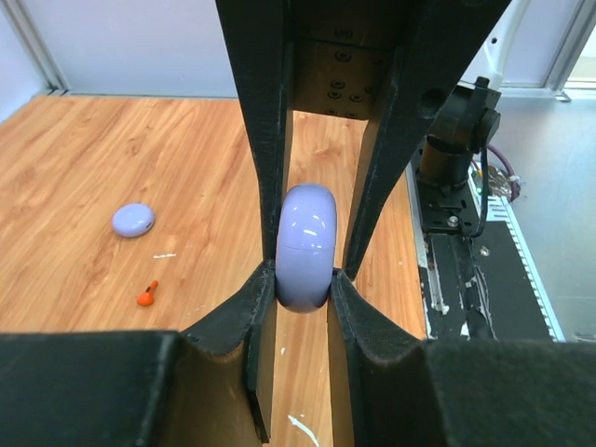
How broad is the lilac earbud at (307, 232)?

About 1.9 cm.

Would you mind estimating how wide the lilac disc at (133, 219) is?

That'd be about 5.0 cm.

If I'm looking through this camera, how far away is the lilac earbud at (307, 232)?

12.0 cm or so.

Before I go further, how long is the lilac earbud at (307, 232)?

About 4.6 cm, I think.

